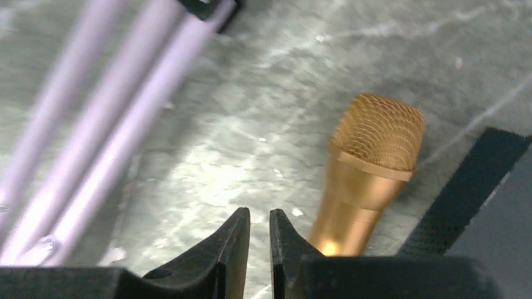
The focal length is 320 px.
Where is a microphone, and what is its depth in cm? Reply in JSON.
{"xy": [374, 143], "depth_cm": 15.2}
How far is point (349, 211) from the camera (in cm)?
17.3
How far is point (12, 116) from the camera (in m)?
0.227
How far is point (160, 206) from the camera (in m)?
0.231
